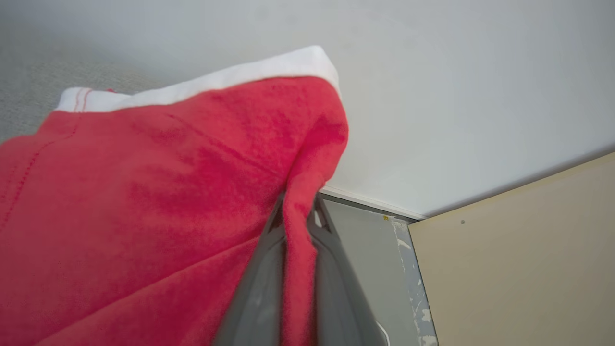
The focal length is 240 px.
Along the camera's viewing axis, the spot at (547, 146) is 0.52 metres out.
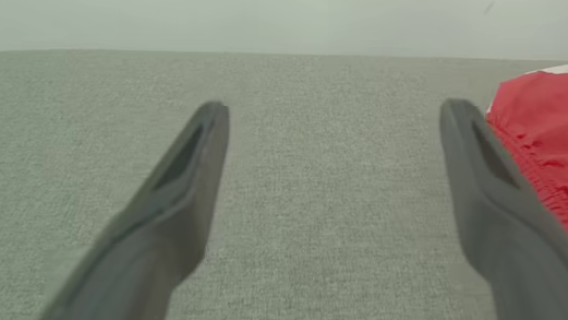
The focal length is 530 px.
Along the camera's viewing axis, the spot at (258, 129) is 0.35 metres out.
